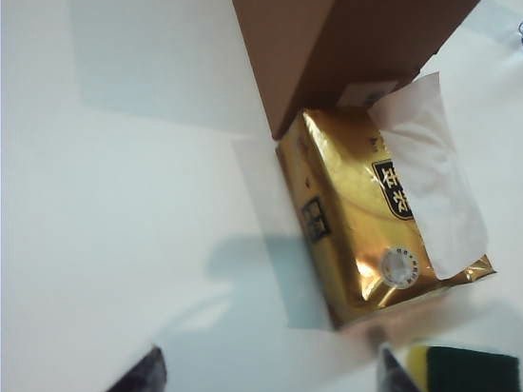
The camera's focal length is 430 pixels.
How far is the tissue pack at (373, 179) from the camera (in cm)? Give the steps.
True size ≈ 12.8 cm
Opposite edges: (349, 107), (413, 298)
Size in the image = sqrt((413 - 349)^2 + (298 - 107)^2) = 201 px
Distance = focal length * true size / size in the image = 430 * 12.8 / 201 = 27.4 cm
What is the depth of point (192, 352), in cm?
25.6
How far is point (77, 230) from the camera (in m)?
0.260
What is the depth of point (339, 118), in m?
0.282
